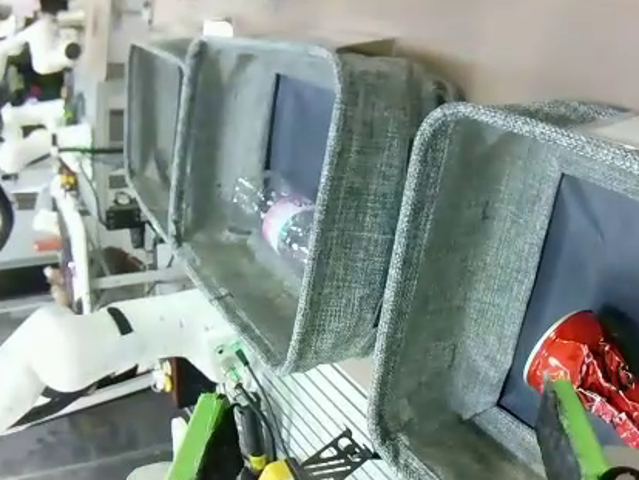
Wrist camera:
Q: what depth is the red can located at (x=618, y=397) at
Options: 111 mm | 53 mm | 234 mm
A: 234 mm
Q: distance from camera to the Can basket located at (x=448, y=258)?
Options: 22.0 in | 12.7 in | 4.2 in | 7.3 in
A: 12.7 in
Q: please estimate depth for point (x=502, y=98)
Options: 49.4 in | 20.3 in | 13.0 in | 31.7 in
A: 13.0 in
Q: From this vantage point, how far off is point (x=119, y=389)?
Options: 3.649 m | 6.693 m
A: 3.649 m
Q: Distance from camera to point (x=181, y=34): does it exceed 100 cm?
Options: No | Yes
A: No
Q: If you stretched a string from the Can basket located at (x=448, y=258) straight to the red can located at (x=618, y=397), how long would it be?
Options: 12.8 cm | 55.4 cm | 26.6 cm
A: 12.8 cm
